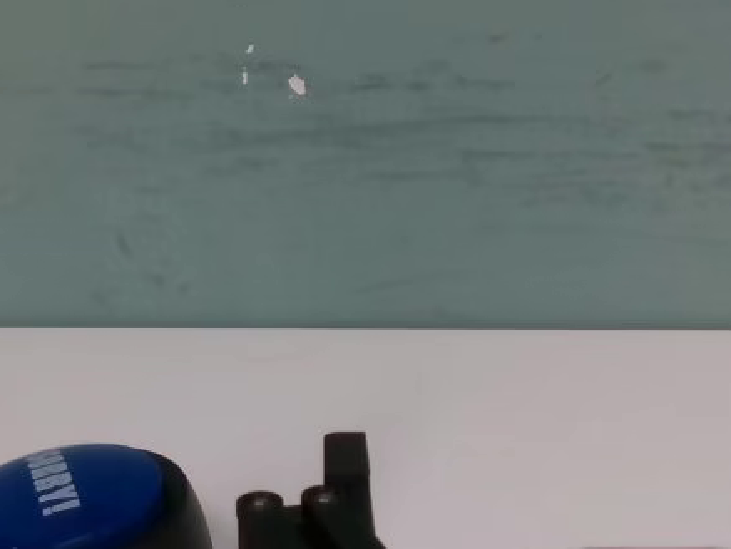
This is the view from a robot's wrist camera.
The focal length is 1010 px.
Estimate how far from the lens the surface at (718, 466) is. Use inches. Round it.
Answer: About 14 inches from the camera.
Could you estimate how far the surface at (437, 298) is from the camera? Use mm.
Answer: Estimated at 502 millimeters.
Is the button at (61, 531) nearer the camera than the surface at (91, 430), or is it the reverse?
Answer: The button at (61, 531) is closer to the camera.
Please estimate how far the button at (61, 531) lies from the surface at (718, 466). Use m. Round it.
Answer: Best guess: 0.22 meters.
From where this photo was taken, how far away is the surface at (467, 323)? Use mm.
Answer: Somewhere near 502 millimeters.
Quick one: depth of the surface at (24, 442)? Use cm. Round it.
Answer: It's 42 centimeters away.
